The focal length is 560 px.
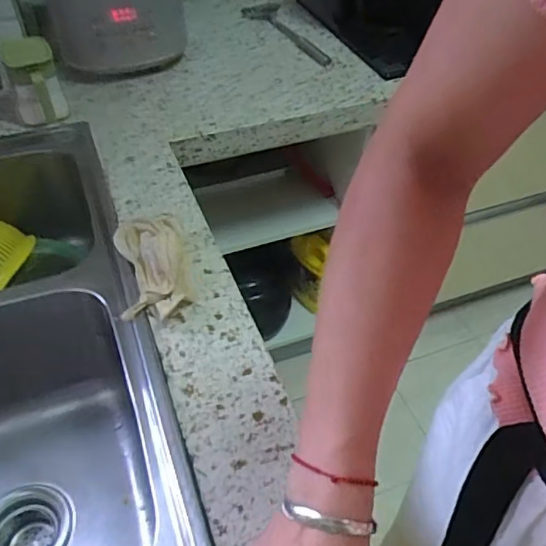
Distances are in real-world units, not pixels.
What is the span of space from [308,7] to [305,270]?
59.7 centimetres

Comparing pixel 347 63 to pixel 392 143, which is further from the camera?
pixel 347 63

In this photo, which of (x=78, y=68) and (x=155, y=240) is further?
(x=78, y=68)

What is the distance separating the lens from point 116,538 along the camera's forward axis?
0.66 m

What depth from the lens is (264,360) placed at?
0.58 meters

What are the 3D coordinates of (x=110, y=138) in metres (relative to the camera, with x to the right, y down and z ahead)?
(-0.253, -0.208, 0.863)

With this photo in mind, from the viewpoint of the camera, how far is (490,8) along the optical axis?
257mm

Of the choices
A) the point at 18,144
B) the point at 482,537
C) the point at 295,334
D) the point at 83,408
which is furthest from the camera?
the point at 295,334

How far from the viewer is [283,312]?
1372mm

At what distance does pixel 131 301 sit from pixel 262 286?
27.96 inches

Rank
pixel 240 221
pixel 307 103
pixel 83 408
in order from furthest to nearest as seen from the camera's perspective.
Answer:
pixel 240 221 > pixel 307 103 > pixel 83 408

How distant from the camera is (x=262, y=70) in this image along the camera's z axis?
3.436 feet

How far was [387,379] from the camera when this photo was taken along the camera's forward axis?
31.7cm

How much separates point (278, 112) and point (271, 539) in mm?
756

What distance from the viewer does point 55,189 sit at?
0.91 m

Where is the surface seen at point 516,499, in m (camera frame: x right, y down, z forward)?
(0.158, 0.147, 0.361)

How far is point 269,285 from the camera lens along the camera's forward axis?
136.3 cm

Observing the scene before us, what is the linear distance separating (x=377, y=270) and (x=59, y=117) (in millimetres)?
749

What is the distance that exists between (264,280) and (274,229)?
0.581ft

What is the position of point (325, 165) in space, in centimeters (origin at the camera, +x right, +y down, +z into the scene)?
(12.3, -25.2, 130.5)

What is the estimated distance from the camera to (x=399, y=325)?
0.33 m

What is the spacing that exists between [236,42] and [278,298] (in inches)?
23.08

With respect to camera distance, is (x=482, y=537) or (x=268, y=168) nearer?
(x=482, y=537)
